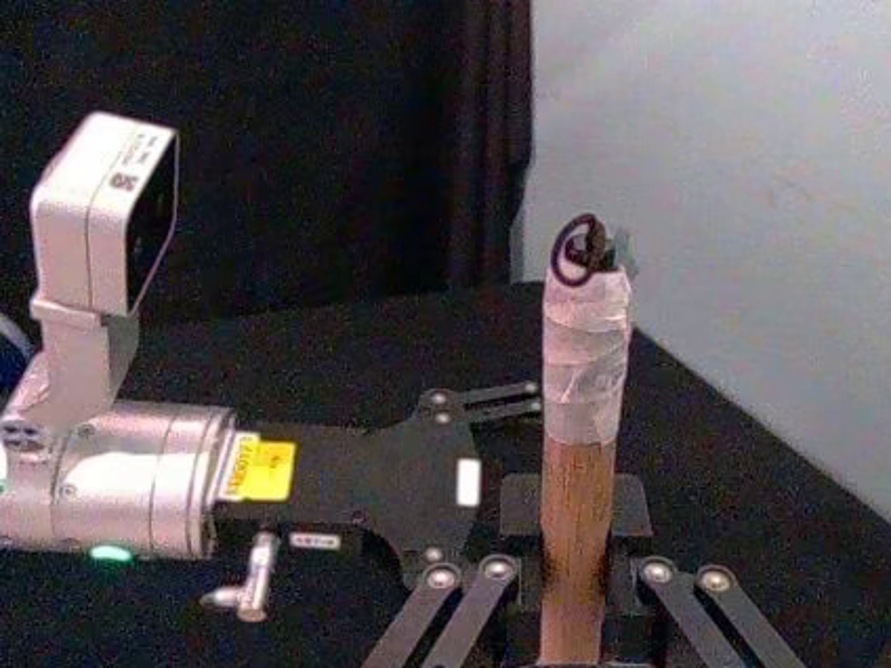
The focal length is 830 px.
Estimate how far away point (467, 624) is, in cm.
11.8
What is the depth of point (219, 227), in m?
0.85
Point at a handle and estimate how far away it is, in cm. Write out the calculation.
Position in the image: (578, 467)
Opposite edges: (544, 437), (617, 438)
Span in the image = sqrt((617 - 544)^2 + (438 - 437)^2) = 73 px
True span ≈ 1.2 cm
Distance = focal length * true span / span in the image = 830 * 1.2 / 73 = 13.6 cm
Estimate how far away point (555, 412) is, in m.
0.13
